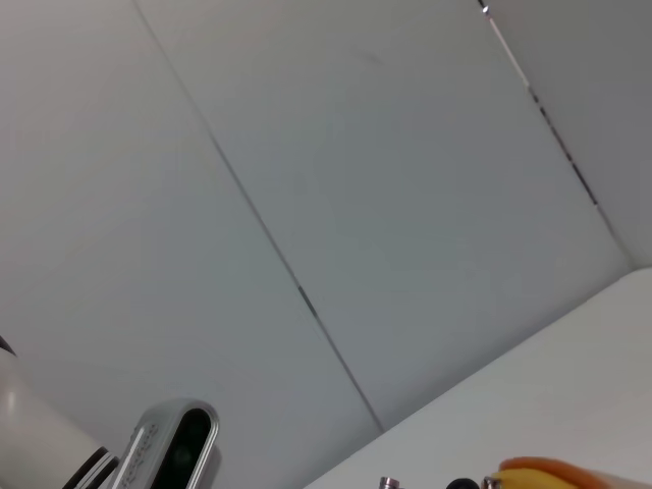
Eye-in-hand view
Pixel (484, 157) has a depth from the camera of 85.5 centimeters.
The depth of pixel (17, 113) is 76.9 centimeters.
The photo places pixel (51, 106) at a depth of 77.5 centimeters.
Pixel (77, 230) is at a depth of 77.4 centimeters.
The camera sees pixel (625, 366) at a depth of 60.5 centimeters.
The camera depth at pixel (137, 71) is 79.2 centimeters.
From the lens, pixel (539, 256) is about 86.1 centimeters away.
